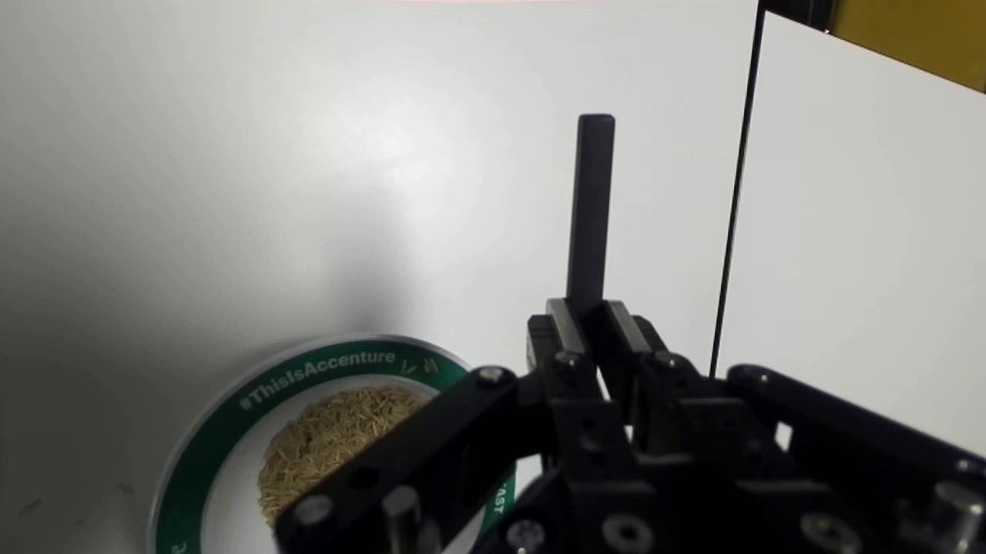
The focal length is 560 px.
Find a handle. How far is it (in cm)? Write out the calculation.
Position in the image: (591, 208)
Edge pixels: (583, 314), (597, 114)
Size in pixels = sqrt((597 - 583)^2 + (314 - 114)^2) = 200 px
Real size ≈ 5.8 cm
Distance from the camera = focal length * real size / size in pixels = 560 * 5.8 / 200 = 16.2 cm
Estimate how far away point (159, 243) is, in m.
0.256
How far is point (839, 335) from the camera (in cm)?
47.7
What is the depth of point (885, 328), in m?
0.504
